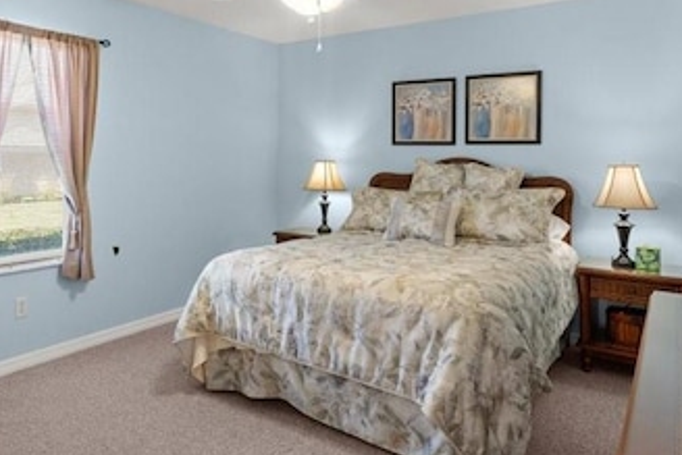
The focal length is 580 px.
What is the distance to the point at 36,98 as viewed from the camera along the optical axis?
3.47 metres

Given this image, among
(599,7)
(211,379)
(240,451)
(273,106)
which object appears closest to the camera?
(240,451)

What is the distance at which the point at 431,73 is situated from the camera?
489 centimetres

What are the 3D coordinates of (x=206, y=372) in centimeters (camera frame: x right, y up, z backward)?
(-78, -81, -338)

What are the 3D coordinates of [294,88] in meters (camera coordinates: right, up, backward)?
(-0.48, 1.40, -5.62)

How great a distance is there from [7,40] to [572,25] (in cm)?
391

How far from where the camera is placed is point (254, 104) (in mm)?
5438

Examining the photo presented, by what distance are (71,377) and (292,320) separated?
152cm

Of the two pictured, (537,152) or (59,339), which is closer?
(59,339)

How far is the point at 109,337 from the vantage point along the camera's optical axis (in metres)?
4.17

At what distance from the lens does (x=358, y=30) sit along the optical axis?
5138 millimetres

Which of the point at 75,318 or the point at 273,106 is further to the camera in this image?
the point at 273,106

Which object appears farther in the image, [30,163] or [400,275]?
[30,163]

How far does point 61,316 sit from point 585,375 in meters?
3.36

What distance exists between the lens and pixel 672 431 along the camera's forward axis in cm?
123

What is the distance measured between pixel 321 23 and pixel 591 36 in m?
2.10

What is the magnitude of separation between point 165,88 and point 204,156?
0.73 meters

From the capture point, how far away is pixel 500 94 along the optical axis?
182 inches

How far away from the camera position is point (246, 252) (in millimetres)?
3424

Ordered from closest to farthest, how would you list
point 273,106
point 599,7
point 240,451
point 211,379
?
point 240,451 < point 211,379 < point 599,7 < point 273,106

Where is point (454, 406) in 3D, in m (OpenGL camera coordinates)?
(0.43, -0.69, -2.53)

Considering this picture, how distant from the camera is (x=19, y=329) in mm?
3570

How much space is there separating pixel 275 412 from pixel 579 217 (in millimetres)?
2613
